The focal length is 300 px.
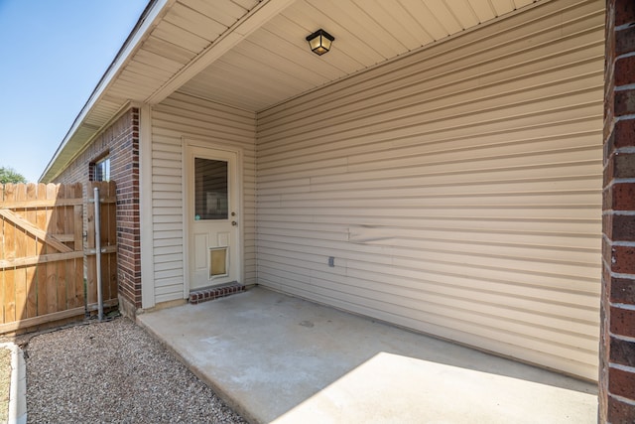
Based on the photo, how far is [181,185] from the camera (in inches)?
159

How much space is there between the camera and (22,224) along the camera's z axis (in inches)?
132

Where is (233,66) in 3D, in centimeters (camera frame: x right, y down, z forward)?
(-94, -164, 331)

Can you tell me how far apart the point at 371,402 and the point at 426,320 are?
4.11 ft

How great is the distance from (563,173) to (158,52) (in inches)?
136

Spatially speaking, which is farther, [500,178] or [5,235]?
[5,235]

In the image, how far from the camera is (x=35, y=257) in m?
3.42

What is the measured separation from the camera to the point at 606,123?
126 cm

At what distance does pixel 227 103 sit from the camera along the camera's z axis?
14.7 feet

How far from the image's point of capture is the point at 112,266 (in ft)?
13.6

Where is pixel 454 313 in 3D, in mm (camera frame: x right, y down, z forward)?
(1292, 951, 2773)

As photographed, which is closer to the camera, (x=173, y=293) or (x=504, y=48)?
(x=504, y=48)

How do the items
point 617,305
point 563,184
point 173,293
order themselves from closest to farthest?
point 617,305, point 563,184, point 173,293

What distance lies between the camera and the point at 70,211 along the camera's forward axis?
376 cm

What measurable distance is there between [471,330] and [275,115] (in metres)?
3.80

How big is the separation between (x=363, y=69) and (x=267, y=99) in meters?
1.58

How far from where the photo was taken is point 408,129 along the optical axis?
3.10 meters

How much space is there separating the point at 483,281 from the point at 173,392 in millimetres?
2703

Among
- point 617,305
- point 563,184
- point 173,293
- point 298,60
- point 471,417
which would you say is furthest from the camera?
point 173,293

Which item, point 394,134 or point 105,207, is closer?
point 394,134

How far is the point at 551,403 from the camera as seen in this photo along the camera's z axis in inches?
76.3

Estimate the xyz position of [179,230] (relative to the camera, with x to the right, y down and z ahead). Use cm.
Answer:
(-188, 26, 401)

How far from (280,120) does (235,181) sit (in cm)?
117
